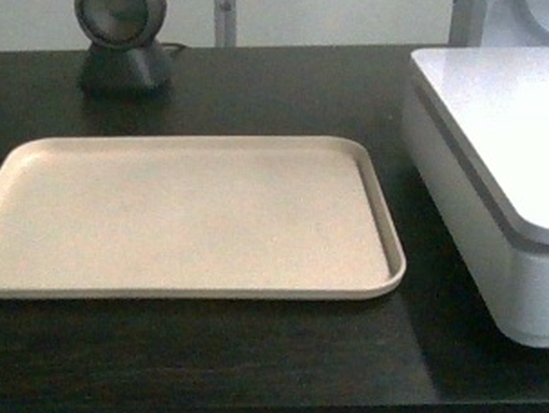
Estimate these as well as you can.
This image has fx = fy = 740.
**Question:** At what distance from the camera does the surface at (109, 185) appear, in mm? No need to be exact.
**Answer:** 588 millimeters

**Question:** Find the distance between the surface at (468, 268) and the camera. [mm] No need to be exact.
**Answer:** 491 millimeters

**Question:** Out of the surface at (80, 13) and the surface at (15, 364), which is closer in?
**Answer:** the surface at (15, 364)

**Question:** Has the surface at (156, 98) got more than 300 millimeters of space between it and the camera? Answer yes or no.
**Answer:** yes

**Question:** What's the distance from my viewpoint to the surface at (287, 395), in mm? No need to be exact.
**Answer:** 394 millimeters

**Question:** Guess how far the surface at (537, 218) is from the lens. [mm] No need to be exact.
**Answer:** 381 millimeters

